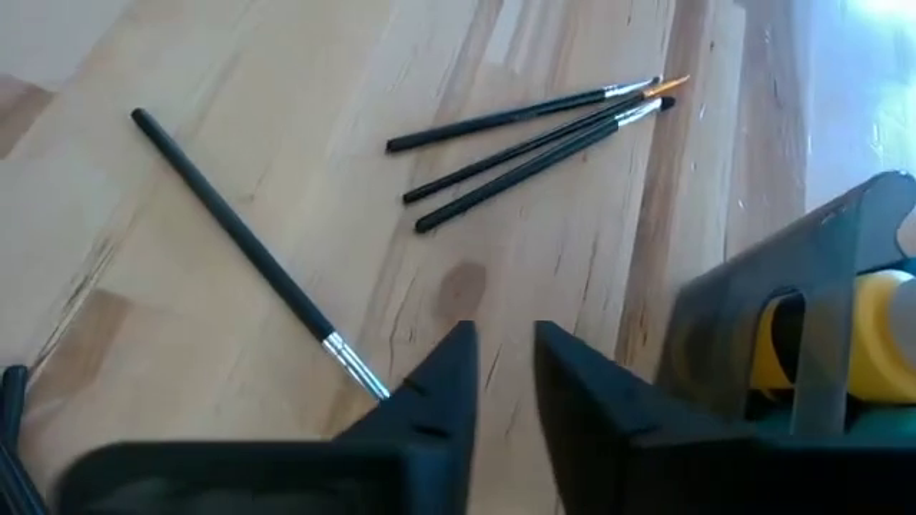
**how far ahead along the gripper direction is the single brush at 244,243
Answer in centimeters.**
around 5.1 cm

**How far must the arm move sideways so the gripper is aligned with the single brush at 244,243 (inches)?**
3.4 in left

